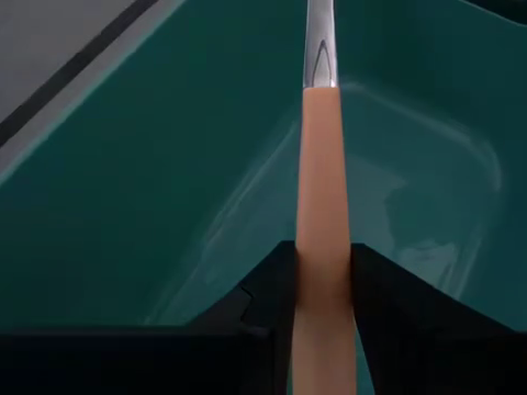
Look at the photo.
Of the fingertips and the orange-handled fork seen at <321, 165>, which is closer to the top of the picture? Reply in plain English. The orange-handled fork seen at <321, 165> is nearer the top of the picture than the fingertips.
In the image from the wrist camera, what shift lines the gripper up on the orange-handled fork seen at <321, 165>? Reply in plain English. To line the gripper up with the orange-handled fork seen at <321, 165>, it should move 0.3 cm to the left and 2.9 cm up.
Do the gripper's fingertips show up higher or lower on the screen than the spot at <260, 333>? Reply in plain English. The gripper's fingertips are higher in the image.
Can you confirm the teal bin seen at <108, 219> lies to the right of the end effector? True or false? false
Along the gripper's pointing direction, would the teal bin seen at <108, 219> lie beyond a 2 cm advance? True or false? true
